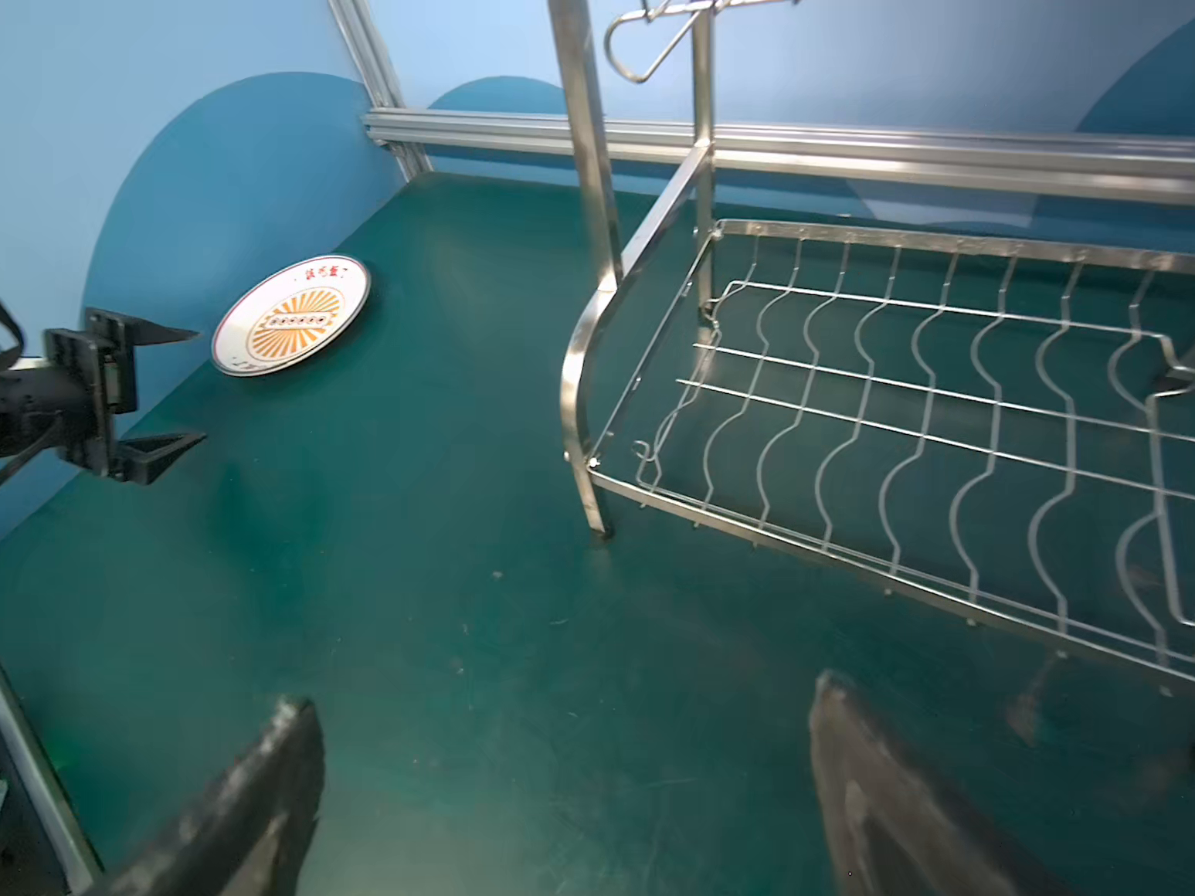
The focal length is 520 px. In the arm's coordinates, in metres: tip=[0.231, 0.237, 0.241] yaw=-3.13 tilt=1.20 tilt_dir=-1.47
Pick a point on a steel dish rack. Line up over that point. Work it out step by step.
Steel dish rack: at (922, 391)
Where the gripper would land: (650, 847)
Gap right in the image ≈ 0.231 m
Gap up in the image ≈ 0.243 m
Image right, in the arm's axes = (cos(yaw), sin(yaw)) = (cos(-3.13), sin(-3.13)) = (-1.000, -0.012)
Image up, in the arm's axes = (-sin(yaw), cos(yaw)) = (0.012, -1.000)
Move = gap right * image right + gap up * image up = 0.231 * (-1.000, -0.012) + 0.243 * (0.012, -1.000) = (-0.228, -0.246) m
New position = tip + move = (0.231, 0.237) + (-0.228, -0.246) = (0.003, -0.009) m
Distance to move = sqrt((-0.228)^2 + (-0.246)^2) = 0.335 m
Lined up already (within 0.02 m)? 0.335 >= 0.02, so no
